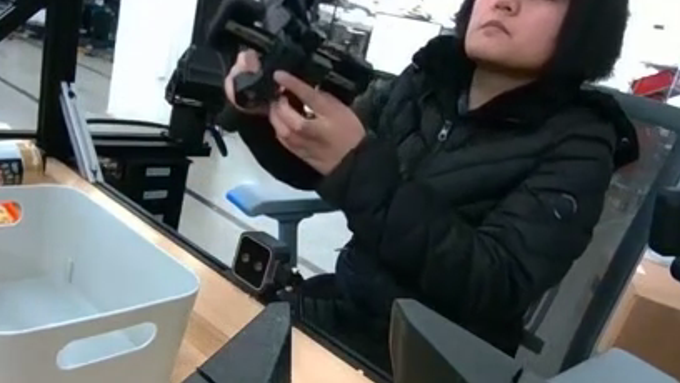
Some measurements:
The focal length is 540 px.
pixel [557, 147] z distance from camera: 593mm
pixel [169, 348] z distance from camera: 313mm
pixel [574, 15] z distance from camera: 583mm
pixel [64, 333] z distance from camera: 251mm
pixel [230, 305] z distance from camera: 481mm
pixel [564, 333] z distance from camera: 691mm
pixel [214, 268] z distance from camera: 544mm
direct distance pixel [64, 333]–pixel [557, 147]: 512mm
